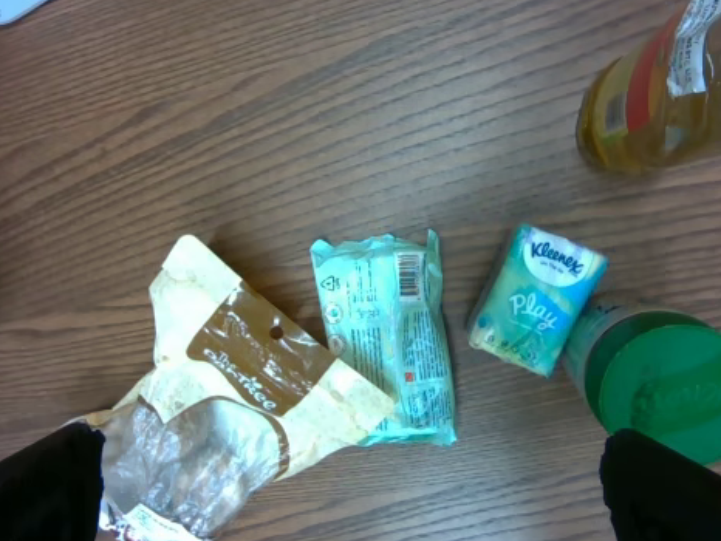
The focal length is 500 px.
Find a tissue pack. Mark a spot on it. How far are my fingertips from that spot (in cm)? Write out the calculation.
Where the fingertips would meet: pixel (362, 452), depth ≈ 9.5 cm
Tissue pack: pixel (539, 299), depth ≈ 27.2 cm
Ahead = object depth − fingertip depth = 27.2 − 9.5 = 17.7 cm
Right of the fingertips ≈ 9.5 cm
Down from the fingertips ≈ -1.8 cm
Straight-line distance = √(ahead² + right² + down²) = √(17.7² + 9.5² + (-1.8)²) = 20.2 cm
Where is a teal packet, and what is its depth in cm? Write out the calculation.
Position in the image: (387, 336)
Edge pixels: (373, 237), (395, 443)
Size in the image = √((395 − 373)² + (443 − 237)²) = 207 px
Actual size ≈ 12.3 cm
Distance from the camera = focal length × actual size / size in the image = 500 × 12.3 / 207 = 29.7 cm
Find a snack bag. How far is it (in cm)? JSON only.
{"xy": [252, 379], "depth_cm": 28.5}
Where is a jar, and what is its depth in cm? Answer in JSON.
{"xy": [670, 387], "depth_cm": 21.3}
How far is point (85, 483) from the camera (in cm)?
9.0
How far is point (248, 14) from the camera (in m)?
0.307
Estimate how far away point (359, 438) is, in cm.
29.8
